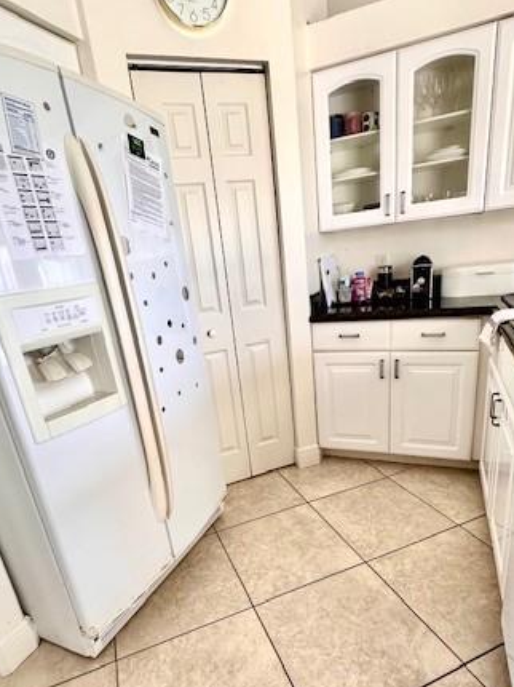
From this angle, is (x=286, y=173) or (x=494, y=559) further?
(x=286, y=173)

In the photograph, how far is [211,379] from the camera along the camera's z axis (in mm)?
2194

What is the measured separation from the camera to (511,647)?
1.00 meters

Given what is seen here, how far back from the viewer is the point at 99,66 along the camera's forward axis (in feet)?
6.05

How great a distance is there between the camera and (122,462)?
4.38 feet

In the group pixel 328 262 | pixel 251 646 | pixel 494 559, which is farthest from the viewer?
pixel 328 262

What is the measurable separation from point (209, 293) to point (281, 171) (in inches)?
26.3

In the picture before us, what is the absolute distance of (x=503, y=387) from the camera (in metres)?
1.42

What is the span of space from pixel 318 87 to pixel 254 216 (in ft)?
2.49

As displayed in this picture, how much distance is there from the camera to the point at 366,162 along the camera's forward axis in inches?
98.3

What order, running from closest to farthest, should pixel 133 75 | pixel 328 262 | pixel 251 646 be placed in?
pixel 251 646, pixel 133 75, pixel 328 262

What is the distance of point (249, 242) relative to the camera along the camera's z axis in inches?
86.3

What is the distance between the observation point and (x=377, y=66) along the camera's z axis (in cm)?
224

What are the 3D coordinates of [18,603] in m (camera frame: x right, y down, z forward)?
(-0.82, 0.90, 1.33)

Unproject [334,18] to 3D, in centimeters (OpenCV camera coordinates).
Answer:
(37, -151, 226)

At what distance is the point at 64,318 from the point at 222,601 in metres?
1.17

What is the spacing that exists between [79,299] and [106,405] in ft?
1.06

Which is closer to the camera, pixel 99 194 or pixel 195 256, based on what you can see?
pixel 99 194

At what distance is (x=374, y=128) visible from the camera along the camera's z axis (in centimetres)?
238

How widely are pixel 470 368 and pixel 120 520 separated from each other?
1718 millimetres

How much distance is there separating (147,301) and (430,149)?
1.80m

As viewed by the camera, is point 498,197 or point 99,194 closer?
point 99,194

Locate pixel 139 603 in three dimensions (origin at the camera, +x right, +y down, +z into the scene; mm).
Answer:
(-421, 935, 1383)
